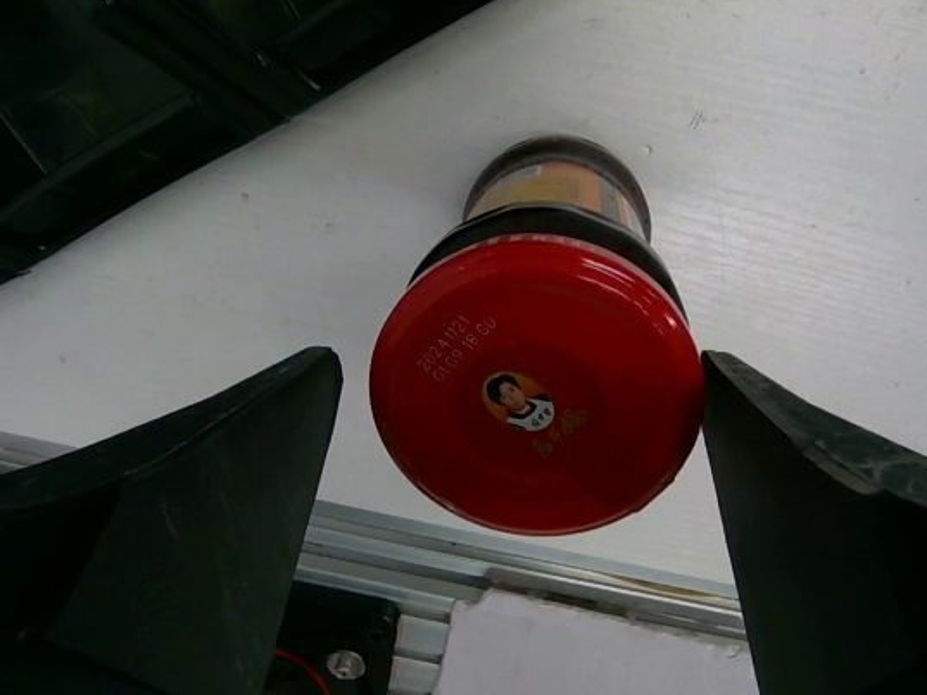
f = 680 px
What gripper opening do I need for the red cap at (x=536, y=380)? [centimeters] For the red cap at (x=536, y=380), the width is 6.4 centimeters.
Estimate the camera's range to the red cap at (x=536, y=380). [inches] Looking through the camera, the red cap at (x=536, y=380) is about 5.1 inches away.
